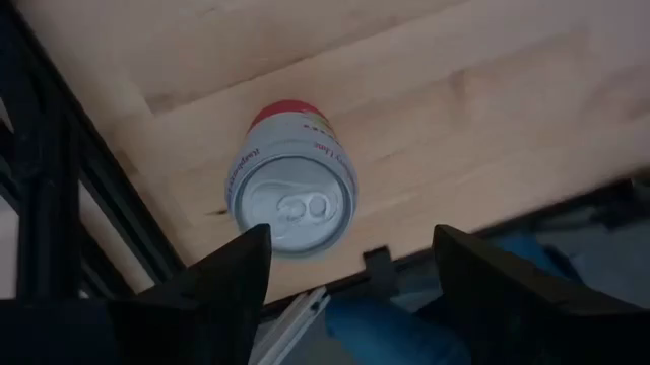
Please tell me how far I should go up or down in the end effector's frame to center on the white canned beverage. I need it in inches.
0.3 in up.
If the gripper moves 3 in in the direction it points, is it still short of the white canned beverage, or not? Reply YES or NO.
NO.
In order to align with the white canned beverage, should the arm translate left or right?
Left.
